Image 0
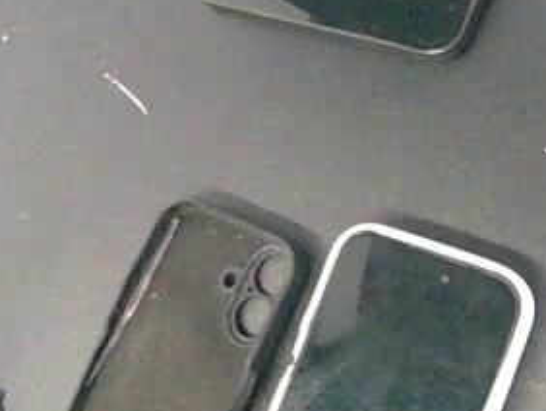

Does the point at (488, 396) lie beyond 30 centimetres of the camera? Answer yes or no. No
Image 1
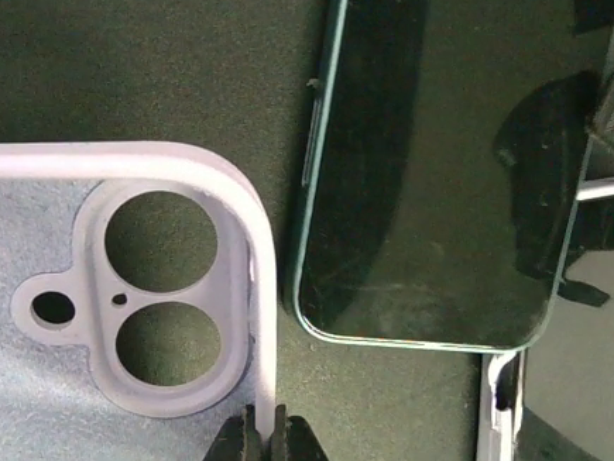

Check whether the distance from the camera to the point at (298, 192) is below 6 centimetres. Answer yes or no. No
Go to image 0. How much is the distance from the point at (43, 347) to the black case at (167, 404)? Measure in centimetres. About 8.0 centimetres
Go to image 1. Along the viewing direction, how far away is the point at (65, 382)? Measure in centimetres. About 9.6 centimetres
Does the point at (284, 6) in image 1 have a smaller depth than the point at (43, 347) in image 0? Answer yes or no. Yes
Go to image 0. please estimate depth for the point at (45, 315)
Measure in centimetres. About 36.9 centimetres
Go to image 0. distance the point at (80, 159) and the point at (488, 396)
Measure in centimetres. About 23.7 centimetres
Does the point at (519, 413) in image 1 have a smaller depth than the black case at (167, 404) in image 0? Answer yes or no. Yes
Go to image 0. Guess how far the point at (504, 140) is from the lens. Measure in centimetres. About 26.7 centimetres
